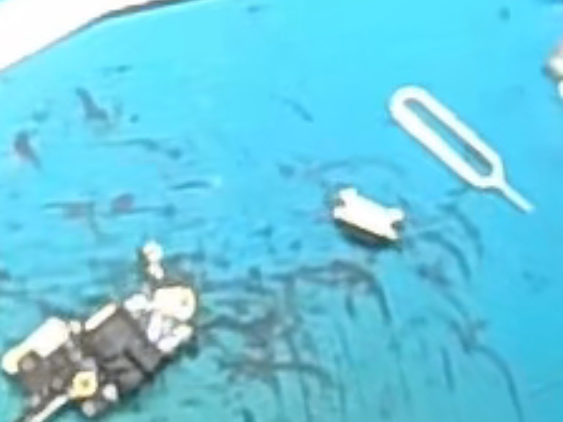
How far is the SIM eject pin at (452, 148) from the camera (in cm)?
29.6
